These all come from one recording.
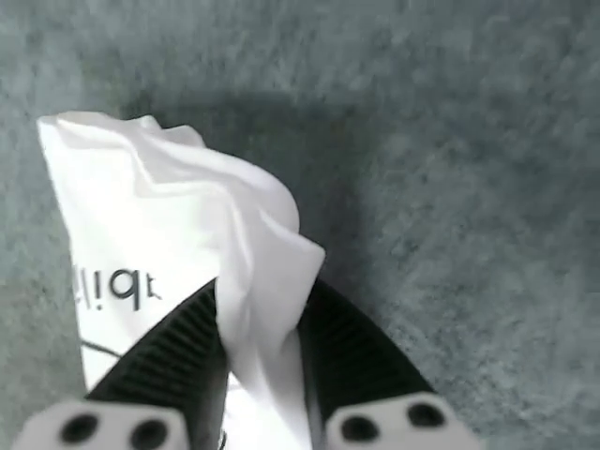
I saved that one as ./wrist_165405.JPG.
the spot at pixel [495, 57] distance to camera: 5.6 in
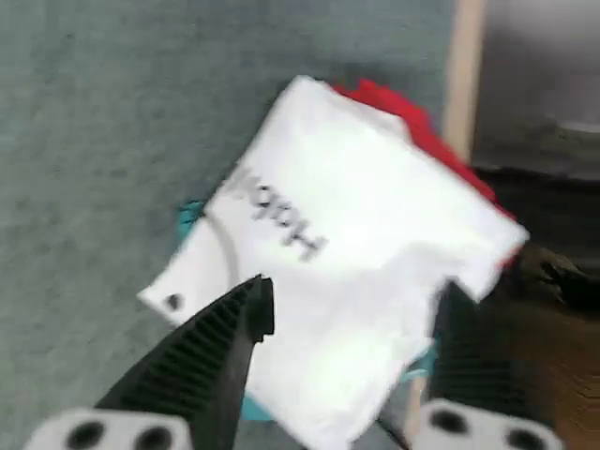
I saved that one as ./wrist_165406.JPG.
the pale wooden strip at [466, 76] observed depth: 11.2 in
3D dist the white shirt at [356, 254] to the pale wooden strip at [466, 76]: 5.7 in
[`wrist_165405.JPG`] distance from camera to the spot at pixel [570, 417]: 6.6 in
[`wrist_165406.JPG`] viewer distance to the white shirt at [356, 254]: 9.5 in
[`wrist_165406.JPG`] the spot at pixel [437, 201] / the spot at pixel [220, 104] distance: 6.3 in
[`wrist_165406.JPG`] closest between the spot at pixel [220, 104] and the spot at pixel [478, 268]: the spot at pixel [478, 268]
